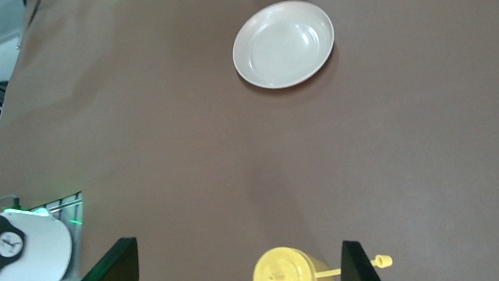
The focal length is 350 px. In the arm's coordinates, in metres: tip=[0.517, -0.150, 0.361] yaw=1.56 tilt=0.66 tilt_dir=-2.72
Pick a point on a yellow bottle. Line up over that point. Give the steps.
Yellow bottle: at (290, 279)
Where the gripper would land: (317, 273)
Gap right in the image ≈ -0.026 m
Gap up in the image ≈ -0.005 m
Image right, in the arm's axes = (cos(yaw), sin(yaw)) = (cos(1.56), sin(1.56)) = (0.011, 1.000)
Image up, in the arm's axes = (-sin(yaw), cos(yaw)) = (-1.000, 0.011)
Move = gap right × image right + gap up × image up = -0.026 × (0.011, 1.000) + (-0.005) × (-1.000, 0.011) = (0.005, -0.026) m
Target = tip + move = (0.517, -0.150) + (0.005, -0.026) = (0.522, -0.176) m
Length of the move = √(0.005² + (-0.026)²) = 0.026 m
Lined up before moving (within 0.02 m)? 0.026 ≥ 0.02, so no
